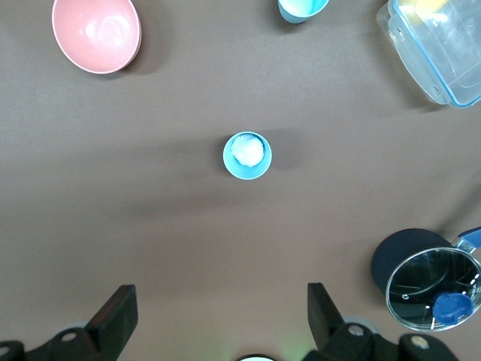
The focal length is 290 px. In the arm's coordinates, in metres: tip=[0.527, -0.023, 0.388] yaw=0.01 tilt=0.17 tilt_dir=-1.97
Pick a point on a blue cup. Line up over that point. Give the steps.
Blue cup: pixel (244, 172)
Where the gripper would land: (248, 159)
Gap right in the picture ≈ -0.006 m
Gap up in the picture ≈ -0.021 m
Picture right, in the arm's axes = (cos(yaw), sin(yaw)) = (cos(0.01), sin(0.01)) = (1.000, 0.010)
Picture up, in the arm's axes = (-sin(yaw), cos(yaw)) = (-0.010, 1.000)
Move = gap right × picture right + gap up × picture up = -0.006 × (1.000, 0.010) + (-0.021) × (-0.010, 1.000) = (-0.006, -0.021) m
Goal = tip + move = (0.527, -0.023) + (-0.006, -0.021) = (0.521, -0.044) m
Length of the move = √((-0.006)² + (-0.021)²) = 0.022 m
Lined up to begin with (within 0.02 m)? 0.022 ≥ 0.02, so no
